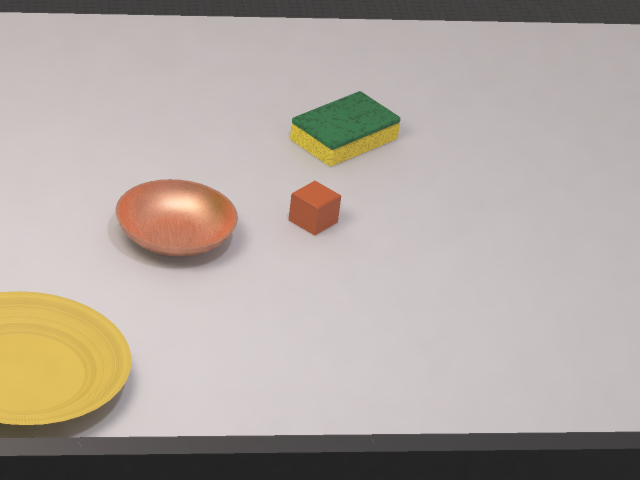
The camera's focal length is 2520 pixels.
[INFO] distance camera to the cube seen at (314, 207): 2.3m
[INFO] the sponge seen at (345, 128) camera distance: 2.4m
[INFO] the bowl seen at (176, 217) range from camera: 2.3m
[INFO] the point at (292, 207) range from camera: 2.3m
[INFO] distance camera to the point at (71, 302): 2.2m
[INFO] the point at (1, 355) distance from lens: 2.1m
